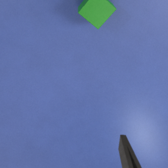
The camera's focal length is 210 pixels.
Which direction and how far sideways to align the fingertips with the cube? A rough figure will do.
29 millimeters to the right
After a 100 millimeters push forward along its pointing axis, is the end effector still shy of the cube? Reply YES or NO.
YES
